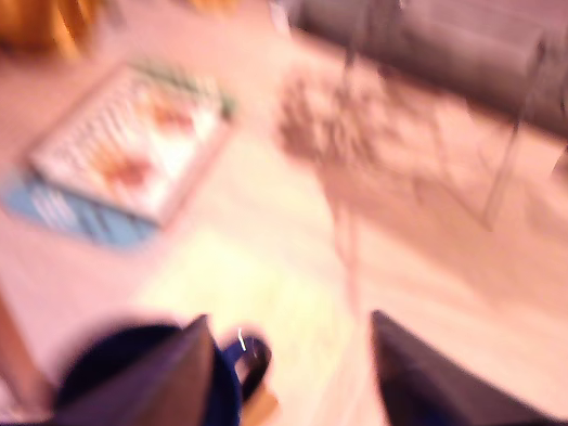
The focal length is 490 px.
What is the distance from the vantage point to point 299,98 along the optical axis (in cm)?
184.3

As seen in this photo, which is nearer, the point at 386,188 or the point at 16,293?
the point at 16,293

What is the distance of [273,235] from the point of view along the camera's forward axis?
132.6 cm

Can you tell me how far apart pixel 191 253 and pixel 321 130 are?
142.1 centimetres

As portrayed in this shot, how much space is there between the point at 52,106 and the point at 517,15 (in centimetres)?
136.2

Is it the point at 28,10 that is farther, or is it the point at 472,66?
the point at 472,66

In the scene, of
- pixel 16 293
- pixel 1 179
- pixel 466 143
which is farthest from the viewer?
pixel 466 143

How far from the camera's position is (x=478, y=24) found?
1.443 metres

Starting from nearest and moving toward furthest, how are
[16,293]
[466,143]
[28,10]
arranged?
[16,293]
[28,10]
[466,143]

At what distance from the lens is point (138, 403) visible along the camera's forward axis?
0.082 meters

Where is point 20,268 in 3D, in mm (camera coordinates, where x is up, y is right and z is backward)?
(-122, -581, -1065)

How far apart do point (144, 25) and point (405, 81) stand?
107.7 cm

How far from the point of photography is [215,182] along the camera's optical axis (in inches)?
55.73

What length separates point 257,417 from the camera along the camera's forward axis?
293 millimetres

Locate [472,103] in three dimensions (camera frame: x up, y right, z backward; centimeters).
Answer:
(42.9, 73.6, -195.5)

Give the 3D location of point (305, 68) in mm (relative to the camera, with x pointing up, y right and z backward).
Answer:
(585, 85, -1997)

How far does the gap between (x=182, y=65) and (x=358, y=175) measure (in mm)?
774

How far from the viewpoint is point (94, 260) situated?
1.123 metres

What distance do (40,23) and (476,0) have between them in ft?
4.339

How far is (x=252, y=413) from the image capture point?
0.293 meters

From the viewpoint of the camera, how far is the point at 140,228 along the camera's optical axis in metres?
1.226

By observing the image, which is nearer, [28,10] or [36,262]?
[36,262]

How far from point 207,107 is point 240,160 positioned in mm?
276
